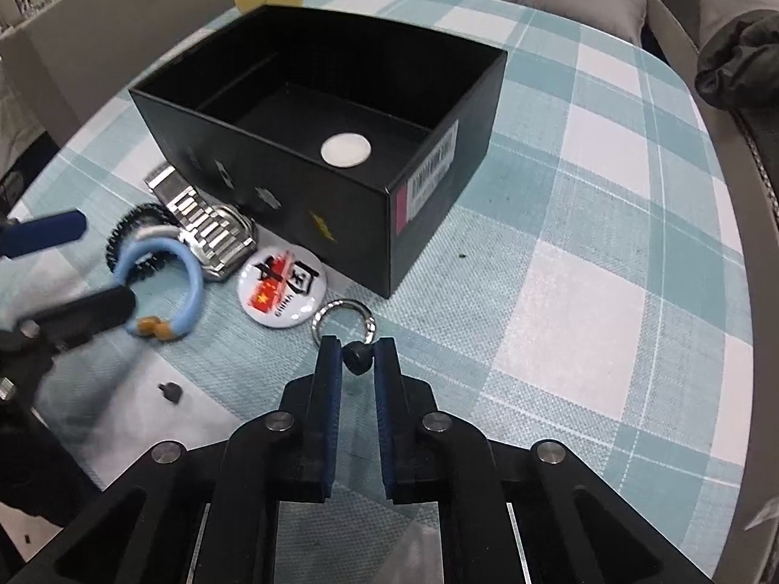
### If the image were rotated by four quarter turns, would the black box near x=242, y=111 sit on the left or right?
Left

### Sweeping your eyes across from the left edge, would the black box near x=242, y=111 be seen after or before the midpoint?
Before

